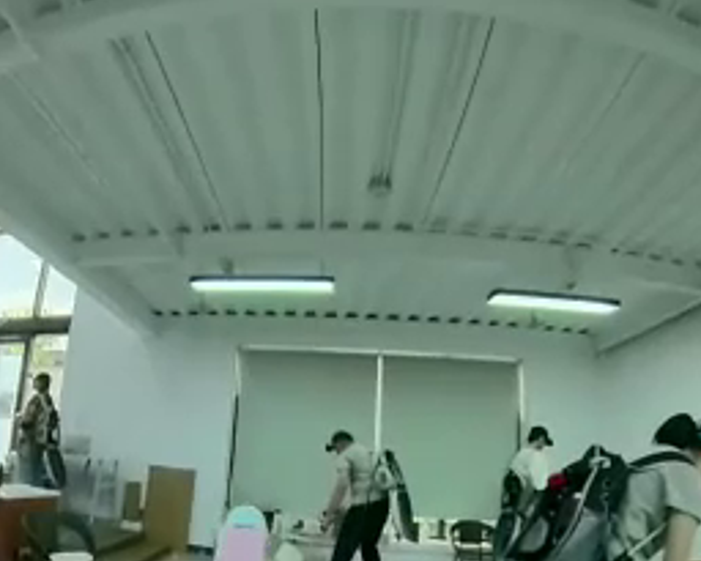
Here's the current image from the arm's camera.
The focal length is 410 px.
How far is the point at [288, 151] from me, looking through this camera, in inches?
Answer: 102.6
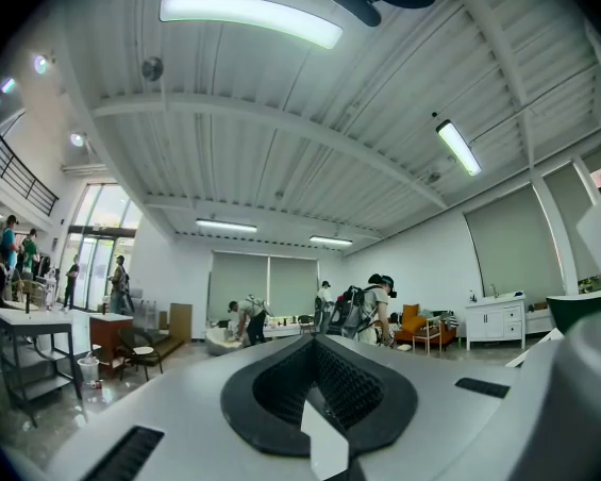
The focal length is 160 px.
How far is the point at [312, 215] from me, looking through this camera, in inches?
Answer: 141.7
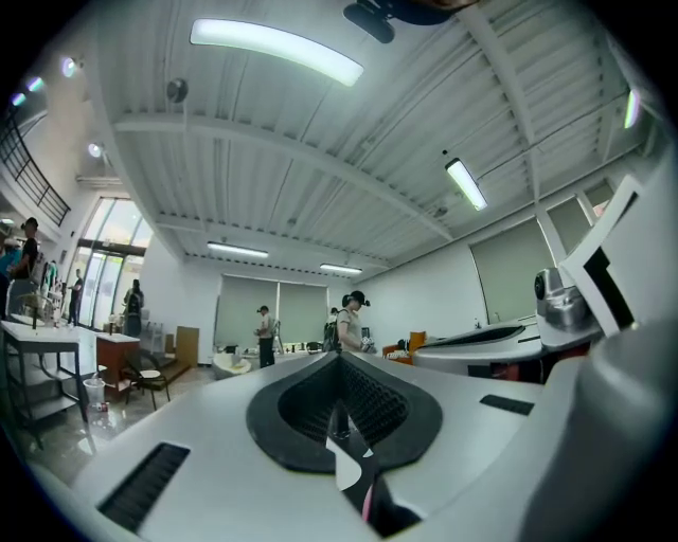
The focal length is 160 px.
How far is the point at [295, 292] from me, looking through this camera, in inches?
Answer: 195.9
